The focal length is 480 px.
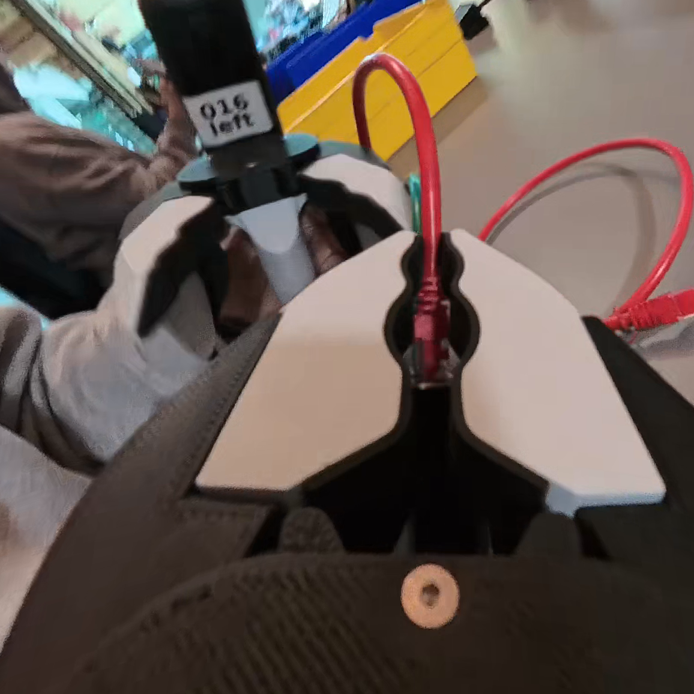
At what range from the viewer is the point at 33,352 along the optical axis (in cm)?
41.7

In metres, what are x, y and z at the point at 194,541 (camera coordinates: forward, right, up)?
(0.068, -0.017, -0.022)

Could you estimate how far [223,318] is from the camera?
33.0 centimetres

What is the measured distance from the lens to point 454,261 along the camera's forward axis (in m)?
0.111

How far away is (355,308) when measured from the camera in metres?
0.099

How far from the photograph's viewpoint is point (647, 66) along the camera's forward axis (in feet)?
1.043

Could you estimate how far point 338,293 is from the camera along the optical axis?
0.103 meters

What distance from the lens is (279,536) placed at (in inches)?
2.68

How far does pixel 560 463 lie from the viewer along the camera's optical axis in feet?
0.223

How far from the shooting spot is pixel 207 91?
0.242 metres
